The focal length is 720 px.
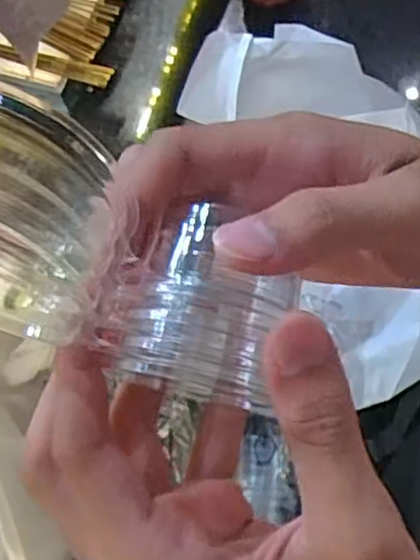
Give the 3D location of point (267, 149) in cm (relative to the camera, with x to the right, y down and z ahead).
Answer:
(1.7, -3.9, 21.4)

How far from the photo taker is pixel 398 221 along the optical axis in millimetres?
198

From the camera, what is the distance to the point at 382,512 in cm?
18.8

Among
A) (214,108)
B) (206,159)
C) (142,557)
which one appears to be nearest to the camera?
(142,557)

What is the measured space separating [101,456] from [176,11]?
0.526m

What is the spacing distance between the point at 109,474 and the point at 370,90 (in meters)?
0.317

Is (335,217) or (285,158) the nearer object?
(335,217)

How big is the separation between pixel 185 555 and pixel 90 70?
0.468m

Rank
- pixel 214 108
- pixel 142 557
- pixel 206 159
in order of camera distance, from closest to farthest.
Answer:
pixel 142 557 → pixel 206 159 → pixel 214 108

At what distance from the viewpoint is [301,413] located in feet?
0.616

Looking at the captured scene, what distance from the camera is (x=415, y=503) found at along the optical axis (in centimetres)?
42.1

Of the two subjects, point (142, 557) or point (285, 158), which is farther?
point (285, 158)

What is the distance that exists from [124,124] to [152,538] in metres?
0.468

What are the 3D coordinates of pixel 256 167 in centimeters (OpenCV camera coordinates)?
(1.4, -3.4, 21.4)

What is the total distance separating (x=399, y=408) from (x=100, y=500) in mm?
292

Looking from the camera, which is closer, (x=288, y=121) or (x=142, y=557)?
(x=142, y=557)

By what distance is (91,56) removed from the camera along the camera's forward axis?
1.917ft

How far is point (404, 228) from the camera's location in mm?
199

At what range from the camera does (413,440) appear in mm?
434

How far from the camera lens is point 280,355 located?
0.187 meters

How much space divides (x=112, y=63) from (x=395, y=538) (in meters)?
0.520

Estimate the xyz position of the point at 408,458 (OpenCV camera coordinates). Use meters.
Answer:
(0.117, 0.104, 0.433)

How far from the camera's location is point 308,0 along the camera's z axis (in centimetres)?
61.5
